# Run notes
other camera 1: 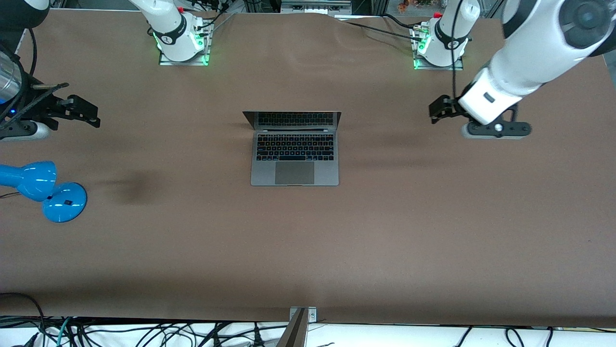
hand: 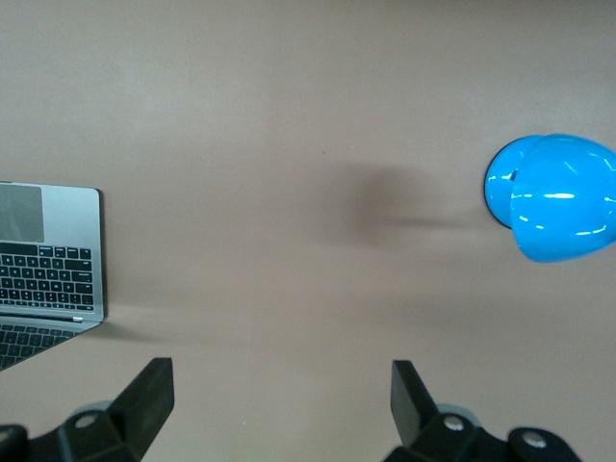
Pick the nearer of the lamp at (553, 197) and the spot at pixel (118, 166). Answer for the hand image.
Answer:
lamp at (553, 197)
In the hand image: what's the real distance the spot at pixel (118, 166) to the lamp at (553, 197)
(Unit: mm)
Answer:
544
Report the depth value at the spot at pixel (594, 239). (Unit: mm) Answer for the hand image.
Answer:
302
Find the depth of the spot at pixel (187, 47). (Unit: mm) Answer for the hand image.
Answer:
515
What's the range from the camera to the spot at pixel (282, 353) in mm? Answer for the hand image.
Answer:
602
